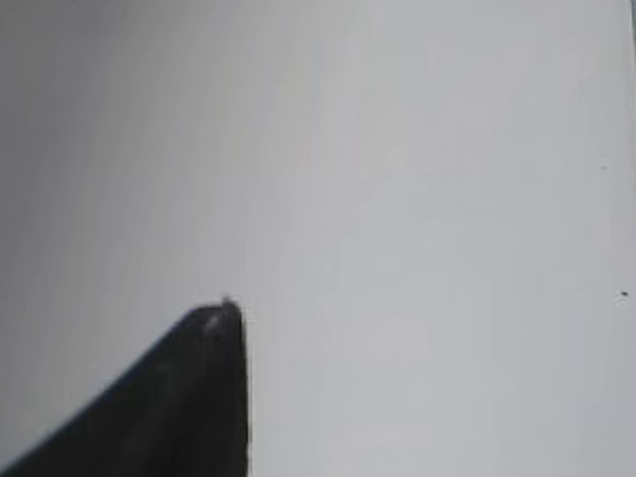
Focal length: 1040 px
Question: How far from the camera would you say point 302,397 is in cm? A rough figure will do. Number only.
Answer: 37

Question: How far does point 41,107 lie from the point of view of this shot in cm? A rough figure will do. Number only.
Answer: 45

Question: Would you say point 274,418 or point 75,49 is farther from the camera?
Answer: point 75,49

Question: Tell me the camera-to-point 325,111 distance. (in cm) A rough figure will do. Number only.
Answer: 44

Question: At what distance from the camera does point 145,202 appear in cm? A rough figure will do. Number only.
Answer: 42

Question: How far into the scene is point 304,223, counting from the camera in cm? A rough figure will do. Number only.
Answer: 41

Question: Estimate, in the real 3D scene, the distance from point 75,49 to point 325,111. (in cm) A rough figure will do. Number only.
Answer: 12

